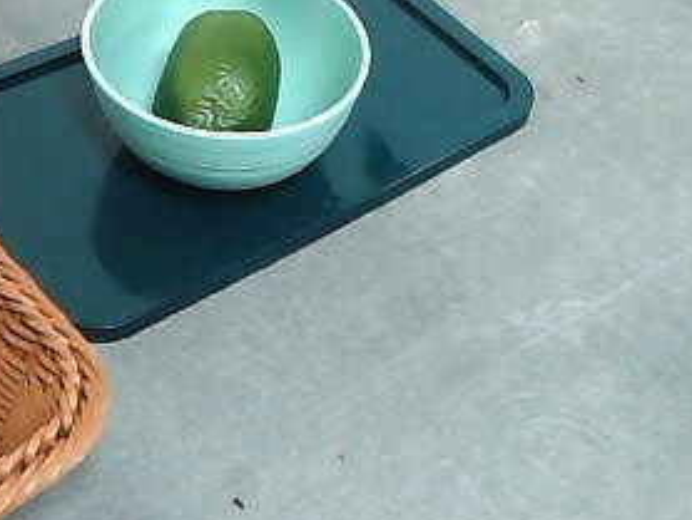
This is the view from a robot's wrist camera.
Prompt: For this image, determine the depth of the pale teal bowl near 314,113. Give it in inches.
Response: 19.6 inches

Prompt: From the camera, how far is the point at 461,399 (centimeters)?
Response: 43.7 centimeters

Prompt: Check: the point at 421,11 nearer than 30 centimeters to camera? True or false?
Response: False

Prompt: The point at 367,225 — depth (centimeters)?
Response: 49.4 centimeters

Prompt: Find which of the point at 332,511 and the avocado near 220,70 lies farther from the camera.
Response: The avocado near 220,70

